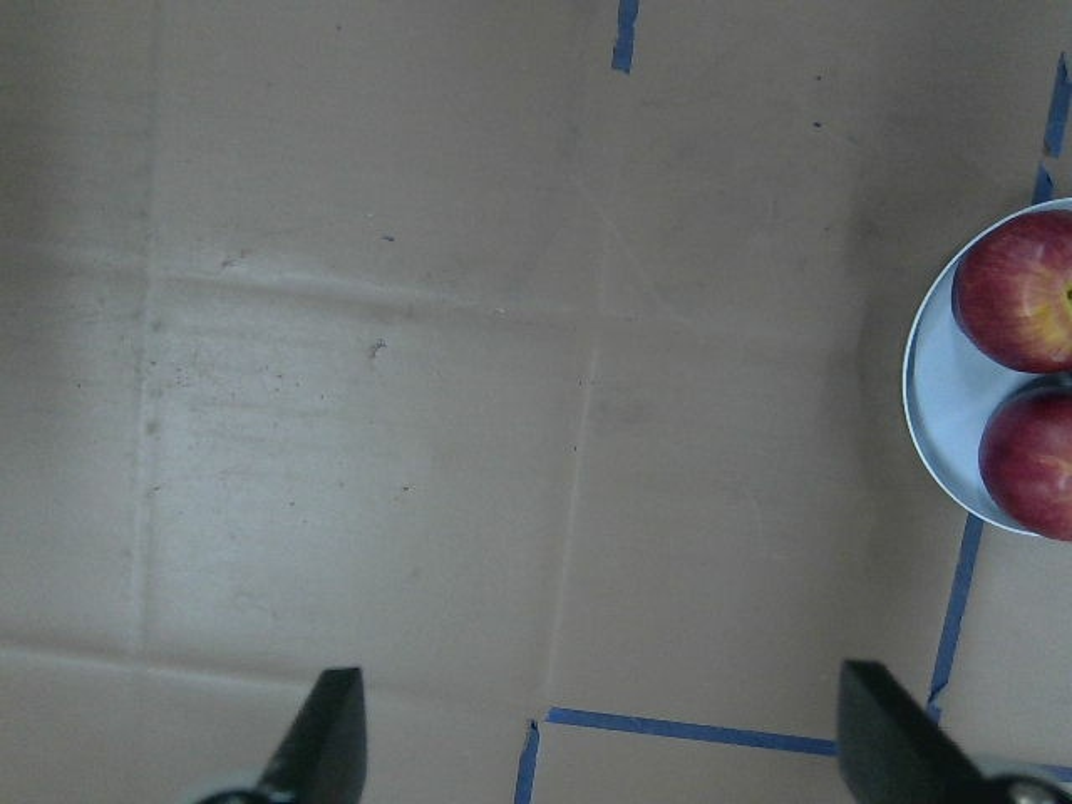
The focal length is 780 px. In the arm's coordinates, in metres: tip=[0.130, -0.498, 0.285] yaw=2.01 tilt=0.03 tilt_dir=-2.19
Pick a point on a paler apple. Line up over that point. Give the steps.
Paler apple: at (1014, 277)
Where the gripper would land: (569, 461)
Offset right in the picture: about 0.205 m
Offset up in the picture: about 0.093 m
Picture right, in the arm's axes = (cos(yaw), sin(yaw)) = (cos(2.01), sin(2.01)) = (-0.425, 0.905)
Picture up, in the arm's axes = (-sin(yaw), cos(yaw)) = (-0.905, -0.425)
Move = offset right * picture right + offset up * picture up = 0.205 * (-0.425, 0.905) + 0.093 * (-0.905, -0.425) = (-0.171, 0.146) m
Target = tip + move = (0.130, -0.498) + (-0.171, 0.146) = (-0.041, -0.352) m
Distance to move = sqrt((-0.171)^2 + 0.146^2) = 0.225 m
Already lined up (within 0.02 m)? 0.225 >= 0.02, so no
